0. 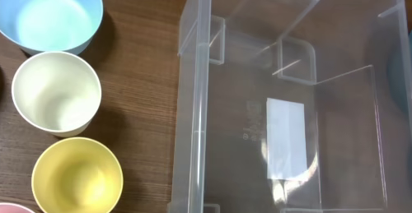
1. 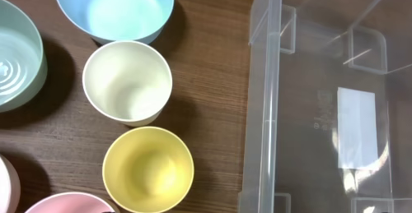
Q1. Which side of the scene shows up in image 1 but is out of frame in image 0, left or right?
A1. Left

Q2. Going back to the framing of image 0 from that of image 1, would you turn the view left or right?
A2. Right

